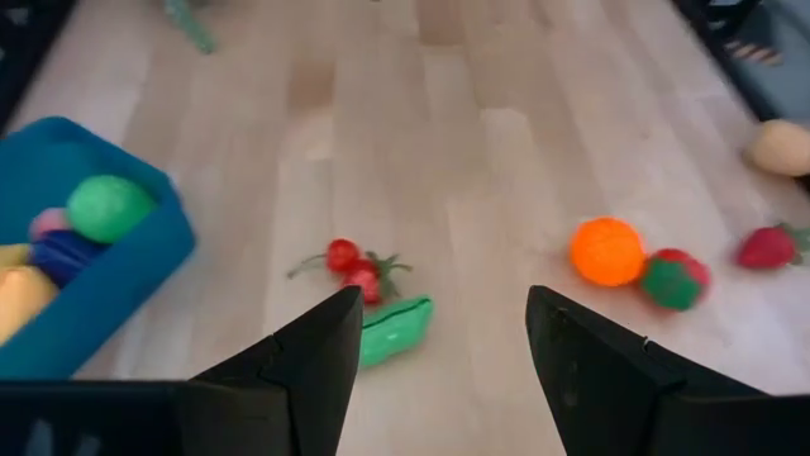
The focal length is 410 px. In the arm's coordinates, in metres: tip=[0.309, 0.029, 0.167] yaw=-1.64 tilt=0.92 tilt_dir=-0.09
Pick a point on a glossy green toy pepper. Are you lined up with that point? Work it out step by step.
Glossy green toy pepper: pixel (395, 324)
Going straight down, the gripper lands at: (418, 413)
Offset right in the image ≈ -0.015 m
Offset up in the image ≈ 0.046 m
Image right, in the arm's axes = (cos(yaw), sin(yaw)) = (cos(-1.64), sin(-1.64)) = (-0.069, -0.998)
Image up, in the arm's axes = (-sin(yaw), cos(yaw)) = (0.998, -0.069)
Move = offset right × image right + offset up × image up = -0.015 × (-0.069, -0.998) + 0.046 × (0.998, -0.069) = (0.047, 0.012) m
New position = tip + move = (0.309, 0.029) + (0.047, 0.012) = (0.356, 0.041) m
Distance to move = √(0.047² + 0.012²) = 0.049 m
Lined up (within 0.02 m)? 0.049 ≥ 0.02, so no
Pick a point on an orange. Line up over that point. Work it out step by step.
Orange: pixel (605, 242)
Going straight down, the gripper lands at: (418, 413)
Offset right in the image ≈ 0.130 m
Offset up in the image ≈ 0.105 m
Image right, in the arm's axes = (cos(yaw), sin(yaw)) = (cos(-1.64), sin(-1.64)) = (-0.069, -0.998)
Image up, in the arm's axes = (-sin(yaw), cos(yaw)) = (0.998, -0.069)
Move = offset right × image right + offset up × image up = 0.130 × (-0.069, -0.998) + 0.105 × (0.998, -0.069) = (0.096, -0.137) m
New position = tip + move = (0.309, 0.029) + (0.096, -0.137) = (0.405, -0.108) m
Distance to move = √(0.096² + (-0.137)²) = 0.167 m
Lined up already (within 0.02 m)? 0.167 ≥ 0.02, so no
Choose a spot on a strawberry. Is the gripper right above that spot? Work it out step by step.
Strawberry: pixel (772, 248)
Going straight down, the gripper lands at: (418, 413)
Offset right in the image ≈ 0.266 m
Offset up in the image ≈ 0.113 m
Image right, in the arm's axes = (cos(yaw), sin(yaw)) = (cos(-1.64), sin(-1.64)) = (-0.069, -0.998)
Image up, in the arm's axes = (-sin(yaw), cos(yaw)) = (0.998, -0.069)
Move = offset right × image right + offset up × image up = 0.266 × (-0.069, -0.998) + 0.113 × (0.998, -0.069) = (0.094, -0.273) m
New position = tip + move = (0.309, 0.029) + (0.094, -0.273) = (0.403, -0.244) m
Distance to move = √(0.094² + (-0.273)²) = 0.289 m
Lined up (within 0.02 m)? 0.289 ≥ 0.02, so no
